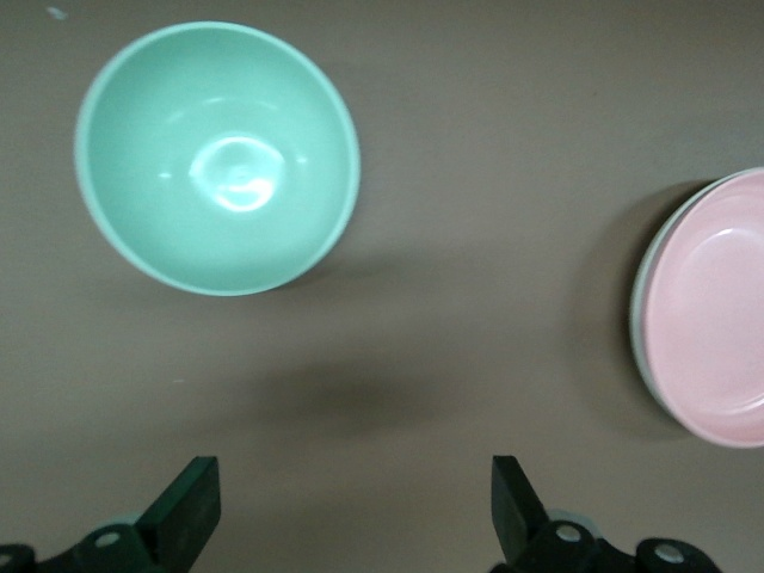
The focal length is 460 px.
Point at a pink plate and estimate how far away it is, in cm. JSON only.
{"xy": [701, 309], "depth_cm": 33.7}
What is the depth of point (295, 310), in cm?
30.1
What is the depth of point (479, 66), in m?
0.300
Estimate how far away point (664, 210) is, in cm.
33.3
